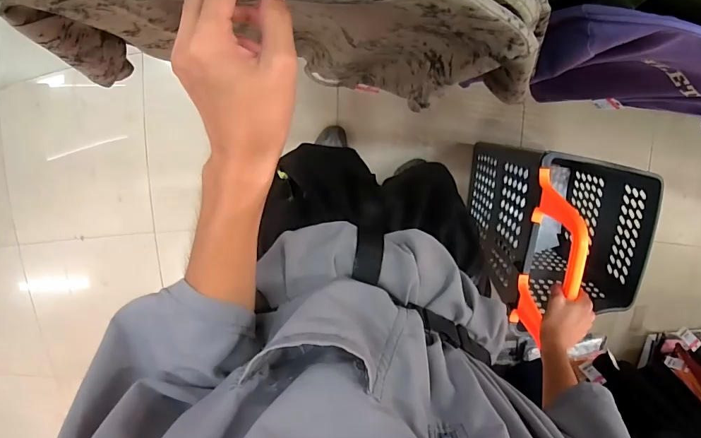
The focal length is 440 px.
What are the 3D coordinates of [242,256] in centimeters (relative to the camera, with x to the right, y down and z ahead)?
(-7.1, 2.4, 28.4)

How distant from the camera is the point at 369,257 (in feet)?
1.217

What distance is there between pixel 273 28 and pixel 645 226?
111.3cm

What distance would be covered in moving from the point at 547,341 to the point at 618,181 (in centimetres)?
77.8

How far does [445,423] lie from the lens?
0.269 metres

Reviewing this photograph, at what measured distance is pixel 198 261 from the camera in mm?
280

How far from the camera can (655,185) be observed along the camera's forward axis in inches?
36.44

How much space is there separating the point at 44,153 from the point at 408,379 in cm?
142.2

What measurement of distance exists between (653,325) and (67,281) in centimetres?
259.0

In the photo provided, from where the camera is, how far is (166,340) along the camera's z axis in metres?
0.292

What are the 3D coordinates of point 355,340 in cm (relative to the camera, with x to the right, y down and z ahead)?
(0.3, 7.6, 26.7)

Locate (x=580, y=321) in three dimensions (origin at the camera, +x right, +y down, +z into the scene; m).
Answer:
(0.333, 0.132, 0.554)

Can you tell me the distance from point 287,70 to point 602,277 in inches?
46.30

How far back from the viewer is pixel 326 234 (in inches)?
14.71

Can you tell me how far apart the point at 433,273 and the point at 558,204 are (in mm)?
392

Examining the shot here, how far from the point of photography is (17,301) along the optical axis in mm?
1323

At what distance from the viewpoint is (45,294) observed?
1320 millimetres

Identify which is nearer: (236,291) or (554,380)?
(236,291)

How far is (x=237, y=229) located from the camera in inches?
10.66
